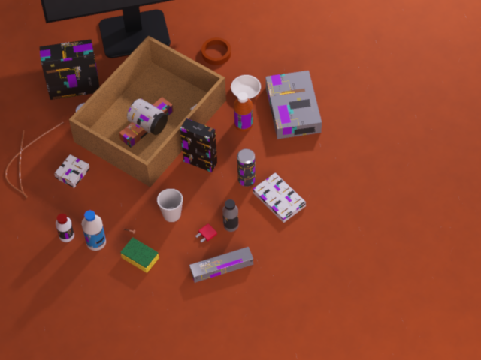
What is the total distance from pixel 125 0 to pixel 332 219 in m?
0.98

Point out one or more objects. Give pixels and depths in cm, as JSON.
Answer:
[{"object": "box", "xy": [279, 197], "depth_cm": 371.3}, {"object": "cup", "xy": [170, 204], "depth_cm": 371.4}]

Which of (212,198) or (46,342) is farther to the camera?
(212,198)

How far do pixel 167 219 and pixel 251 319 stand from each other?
0.41 meters

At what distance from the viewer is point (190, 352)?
3.46 meters

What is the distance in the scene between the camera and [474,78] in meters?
3.97

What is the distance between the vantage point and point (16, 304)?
355.9cm

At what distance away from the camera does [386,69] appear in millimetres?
4001

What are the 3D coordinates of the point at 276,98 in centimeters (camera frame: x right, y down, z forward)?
(11.2, -25.6, 387.6)

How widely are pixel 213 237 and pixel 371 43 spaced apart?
899 millimetres

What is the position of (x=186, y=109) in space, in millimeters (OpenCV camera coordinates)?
(-171, -223, 3925)

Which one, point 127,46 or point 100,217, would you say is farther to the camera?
point 127,46

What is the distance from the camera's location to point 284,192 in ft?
12.21

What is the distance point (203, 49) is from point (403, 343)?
119.8 cm

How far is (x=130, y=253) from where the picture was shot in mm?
3606

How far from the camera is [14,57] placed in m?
4.06

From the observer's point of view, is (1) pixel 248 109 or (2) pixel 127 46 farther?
(2) pixel 127 46

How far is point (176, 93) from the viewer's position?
396.1 centimetres
